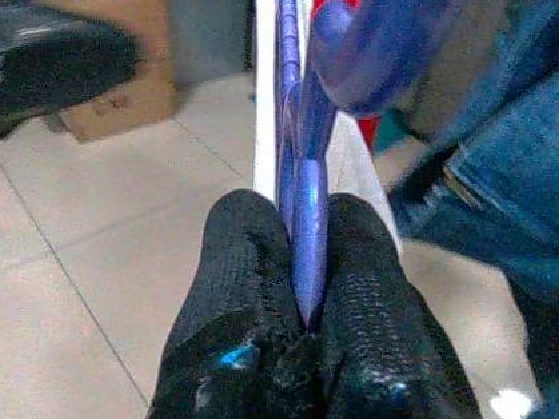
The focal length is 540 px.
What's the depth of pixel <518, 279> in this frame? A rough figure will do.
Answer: 0.36 m
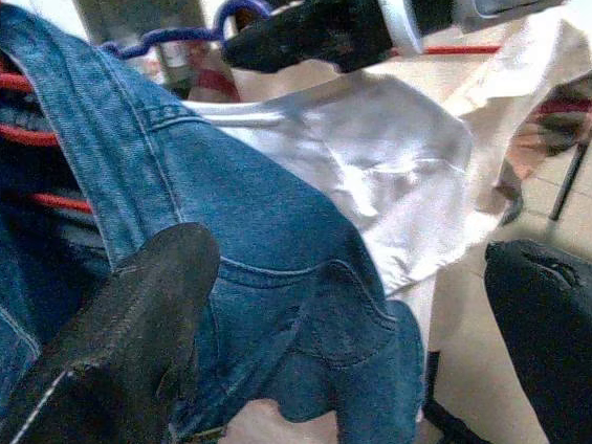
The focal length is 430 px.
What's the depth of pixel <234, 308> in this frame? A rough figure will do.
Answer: 0.19 m
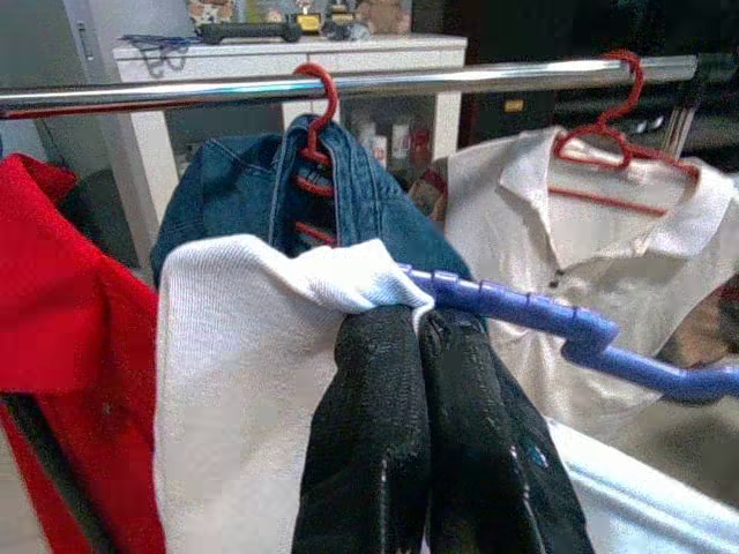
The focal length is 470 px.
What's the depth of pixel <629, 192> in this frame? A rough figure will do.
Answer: 0.50 m
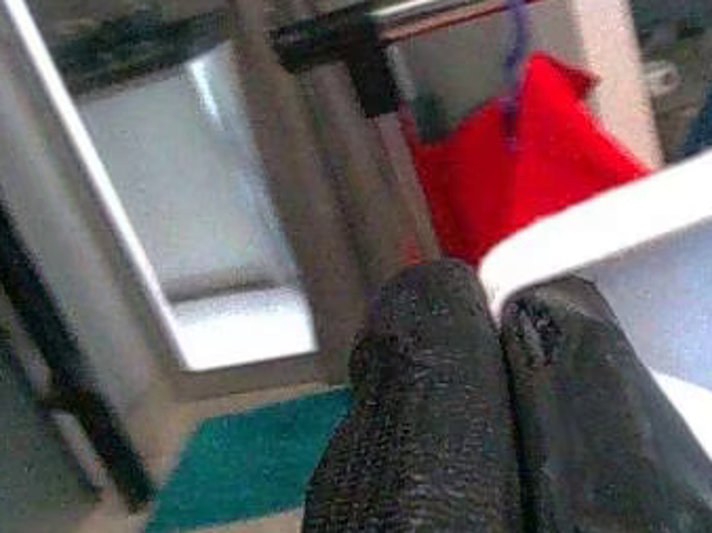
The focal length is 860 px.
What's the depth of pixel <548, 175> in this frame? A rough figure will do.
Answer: 0.40 m
